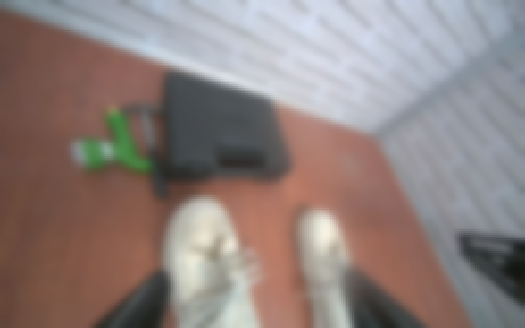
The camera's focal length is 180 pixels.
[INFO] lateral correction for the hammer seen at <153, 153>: Left
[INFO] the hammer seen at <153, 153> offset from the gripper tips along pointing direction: 0.213 m
